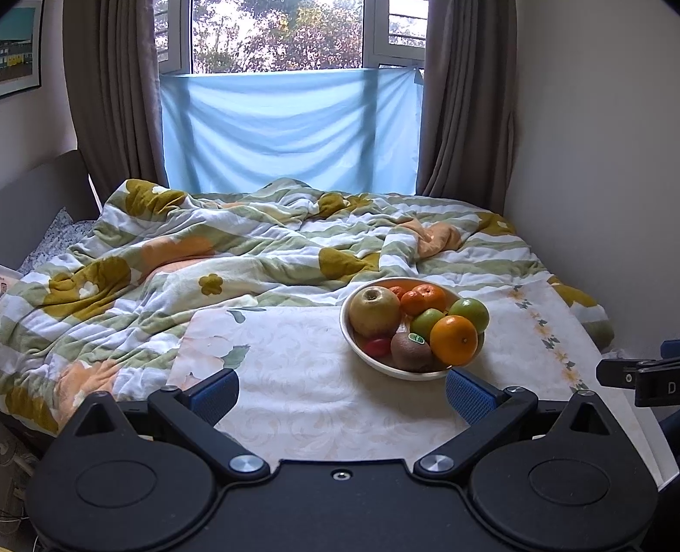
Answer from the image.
- Distance of the surface at x=284, y=340 from the lens?
[A] 208 mm
[B] 432 mm
- [B]
- How far is the surface at x=460, y=59 located from the surface at x=433, y=360?
[A] 1366 mm
[B] 2622 mm
- [A]
- What's the distance between the surface at x=234, y=113 and the surface at x=343, y=59?
[A] 585 mm
[B] 351 mm
- [A]
- Nearer to camera: the surface at x=114, y=394, or the surface at x=448, y=44?
[A] the surface at x=448, y=44
[B] the surface at x=114, y=394
- [B]
- Which has more distance from the camera: the surface at x=433, y=360 or the surface at x=234, y=113?
[A] the surface at x=234, y=113
[B] the surface at x=433, y=360
- [A]
